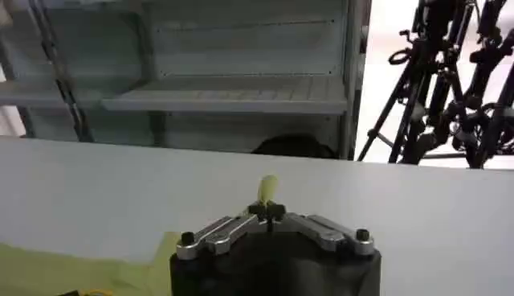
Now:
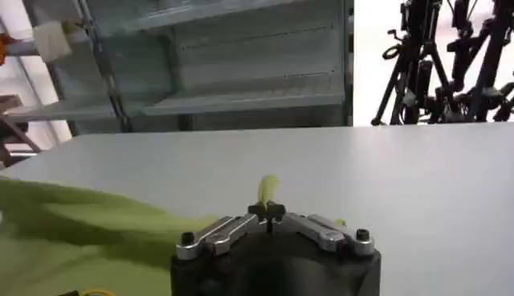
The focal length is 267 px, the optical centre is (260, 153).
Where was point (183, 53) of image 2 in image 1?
[158, 37]
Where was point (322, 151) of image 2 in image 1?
[338, 208]
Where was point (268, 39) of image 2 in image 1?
[259, 29]
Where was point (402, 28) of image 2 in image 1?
[414, 30]
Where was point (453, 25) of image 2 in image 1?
[478, 31]
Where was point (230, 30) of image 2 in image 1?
[215, 14]
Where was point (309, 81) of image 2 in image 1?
[303, 82]
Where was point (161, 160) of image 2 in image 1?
[87, 198]
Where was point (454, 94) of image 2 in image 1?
[468, 111]
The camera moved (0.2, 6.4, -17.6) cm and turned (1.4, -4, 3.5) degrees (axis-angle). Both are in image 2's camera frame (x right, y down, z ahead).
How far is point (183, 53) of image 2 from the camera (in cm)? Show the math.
In image 1: (158, 37)
Lens distortion: small
Corrected for the turn = (158, 37) rotated by (-1.4, 4, -3.5) degrees = (173, 53)
Parallax in x = 173 - 183 = -10 px
Pixels from centre = 173 - 260 = -87 px
Depth = (focal length * move right - pixels from centre * move ahead) / parallax = (267 * 0.2 - (-87) * (-17.6)) / (-10) = (53.4 - 1531.2) / (-10) = -1477.8 / (-10) = 147.8 cm
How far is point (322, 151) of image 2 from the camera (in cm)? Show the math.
In image 1: (338, 208)
Lens distortion: small
Corrected for the turn = (338, 208) rotated by (-1.4, 4, -3.5) degrees = (363, 211)
Parallax in y = 211 - 151 = 60 px
Pixels from centre = 211 - 153 = 58 px
Depth = (focal length * move down - pixels from centre * move ahead) / parallax = (267 * 6.4 - 58 * (-17.6)) / 60 = (1708.8 - (-1020.8)) / 60 = 2729.6 / 60 = 45.5 cm
